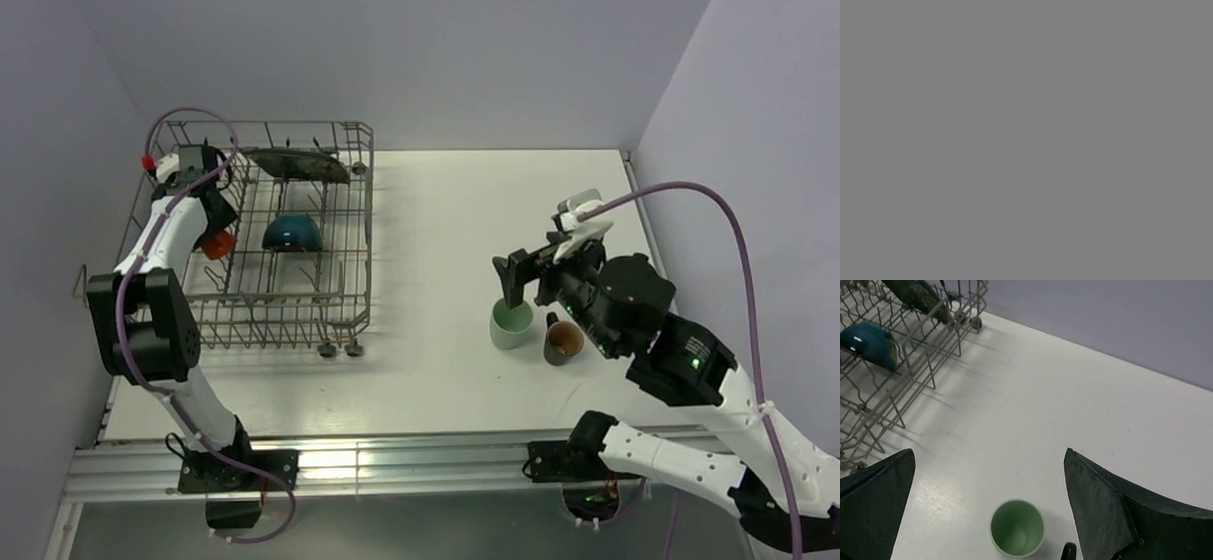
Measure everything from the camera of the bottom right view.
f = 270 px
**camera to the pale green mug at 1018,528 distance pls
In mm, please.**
Approximately 467 millimeters.

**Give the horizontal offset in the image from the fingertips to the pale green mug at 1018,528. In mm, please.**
Around 41 millimeters to the right.

